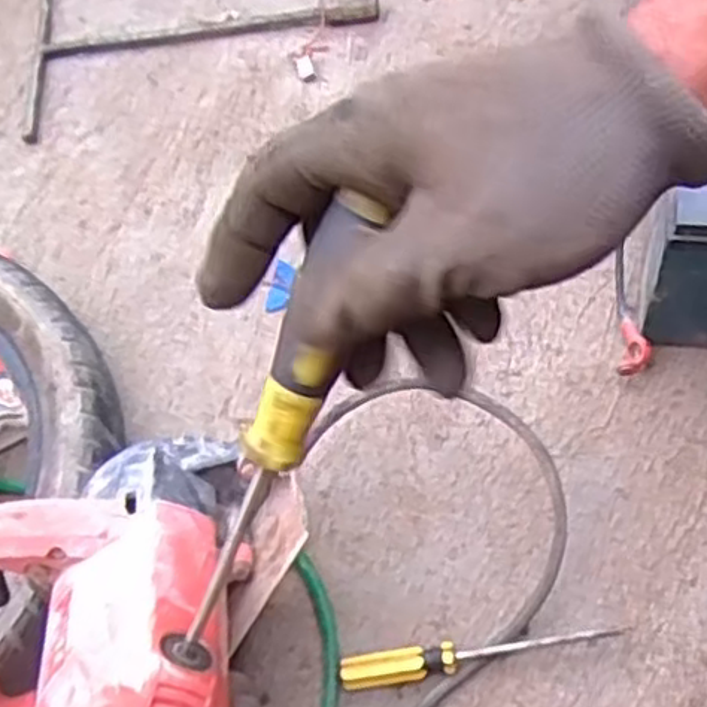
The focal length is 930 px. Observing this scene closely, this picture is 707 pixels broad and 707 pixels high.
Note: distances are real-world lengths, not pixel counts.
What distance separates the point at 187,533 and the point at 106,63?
0.47 meters

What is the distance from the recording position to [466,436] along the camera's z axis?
583 mm

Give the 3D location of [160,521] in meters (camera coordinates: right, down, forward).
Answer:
(-0.090, 0.079, 0.435)

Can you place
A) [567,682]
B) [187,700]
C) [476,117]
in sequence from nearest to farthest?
1. [476,117]
2. [187,700]
3. [567,682]

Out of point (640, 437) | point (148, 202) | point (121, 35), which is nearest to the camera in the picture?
point (640, 437)

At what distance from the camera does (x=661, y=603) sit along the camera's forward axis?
51.7 centimetres

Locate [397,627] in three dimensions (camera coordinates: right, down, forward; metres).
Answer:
(0.026, 0.161, 0.534)

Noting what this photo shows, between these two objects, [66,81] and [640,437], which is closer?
[640,437]

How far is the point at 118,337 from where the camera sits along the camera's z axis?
0.65 m

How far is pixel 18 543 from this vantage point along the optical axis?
42.3 centimetres

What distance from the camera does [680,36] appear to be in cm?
24.5

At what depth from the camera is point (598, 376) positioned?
58.4cm

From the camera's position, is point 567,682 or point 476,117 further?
point 567,682

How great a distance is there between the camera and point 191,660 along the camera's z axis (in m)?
0.36

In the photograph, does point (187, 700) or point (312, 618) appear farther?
point (312, 618)

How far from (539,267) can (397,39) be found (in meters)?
0.54

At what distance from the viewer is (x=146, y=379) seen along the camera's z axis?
632 millimetres

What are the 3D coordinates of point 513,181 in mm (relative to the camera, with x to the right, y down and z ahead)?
(42, -45, 246)

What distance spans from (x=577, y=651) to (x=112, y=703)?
0.28 meters

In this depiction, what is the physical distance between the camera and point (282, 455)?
1.043ft

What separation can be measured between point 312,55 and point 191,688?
1.744ft

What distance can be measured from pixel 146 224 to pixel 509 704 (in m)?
0.42

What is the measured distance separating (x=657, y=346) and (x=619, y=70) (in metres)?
0.37
